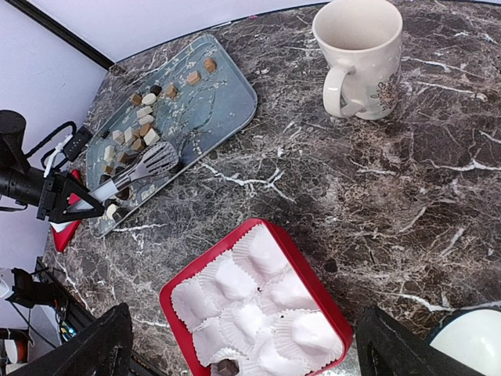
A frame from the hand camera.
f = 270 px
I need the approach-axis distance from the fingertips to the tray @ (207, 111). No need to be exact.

About 41 centimeters.

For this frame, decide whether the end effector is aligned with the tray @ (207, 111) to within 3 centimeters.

No.

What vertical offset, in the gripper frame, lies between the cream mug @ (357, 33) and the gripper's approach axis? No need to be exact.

Up: 14 centimeters.

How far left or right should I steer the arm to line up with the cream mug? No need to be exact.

Right: 13 centimeters.

